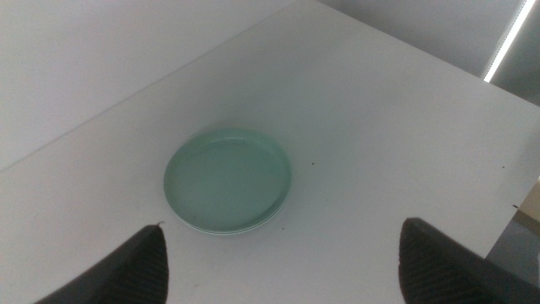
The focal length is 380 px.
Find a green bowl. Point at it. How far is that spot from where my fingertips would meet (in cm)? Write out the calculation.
Where the fingertips would meet: pixel (282, 251), depth ≈ 11.9 cm
Green bowl: pixel (228, 172), depth ≈ 60.8 cm
Forward = object depth − fingertip depth = 60.8 − 11.9 = 48.9 cm
Right of the fingertips ≈ -7.0 cm
Down from the fingertips ≈ 0.2 cm
Straight-line distance = √(forward² + right² + down²) = √(48.9² + (-7.0)² + 0.2²) = 49.4 cm
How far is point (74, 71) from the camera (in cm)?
61.2
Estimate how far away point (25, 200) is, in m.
0.580
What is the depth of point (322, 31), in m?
0.837
